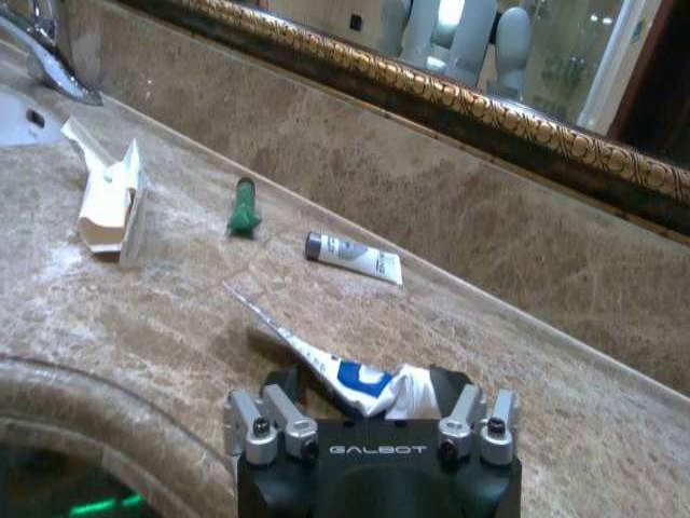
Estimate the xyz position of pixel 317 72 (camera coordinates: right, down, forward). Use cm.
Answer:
(-4.5, -20.9, 50.5)

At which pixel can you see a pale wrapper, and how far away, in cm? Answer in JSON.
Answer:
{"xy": [106, 199], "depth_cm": 30.1}

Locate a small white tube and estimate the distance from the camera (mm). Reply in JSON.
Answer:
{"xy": [353, 258], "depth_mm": 389}

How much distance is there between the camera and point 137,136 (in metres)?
0.54

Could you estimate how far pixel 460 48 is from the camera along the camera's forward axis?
1189mm

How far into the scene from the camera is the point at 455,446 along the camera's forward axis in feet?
0.40

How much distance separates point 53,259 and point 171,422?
153 mm

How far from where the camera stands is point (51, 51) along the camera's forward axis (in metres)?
0.57

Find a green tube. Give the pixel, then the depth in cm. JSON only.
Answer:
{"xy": [245, 208], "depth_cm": 37.8}

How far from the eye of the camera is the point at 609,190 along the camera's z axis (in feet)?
1.33

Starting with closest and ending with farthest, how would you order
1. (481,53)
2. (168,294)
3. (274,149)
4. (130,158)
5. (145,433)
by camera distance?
(145,433), (168,294), (130,158), (274,149), (481,53)

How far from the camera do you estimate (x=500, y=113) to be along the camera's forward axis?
1.379ft

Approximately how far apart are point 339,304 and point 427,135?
0.24 meters

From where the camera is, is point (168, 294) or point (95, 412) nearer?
point (95, 412)

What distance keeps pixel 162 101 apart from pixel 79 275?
1.506 feet

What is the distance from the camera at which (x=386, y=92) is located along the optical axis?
47.4cm

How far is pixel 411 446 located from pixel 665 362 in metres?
0.46

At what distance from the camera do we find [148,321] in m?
0.23

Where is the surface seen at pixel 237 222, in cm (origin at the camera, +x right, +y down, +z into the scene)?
(-11.6, -3.4, 36.8)

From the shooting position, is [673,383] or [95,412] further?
[673,383]
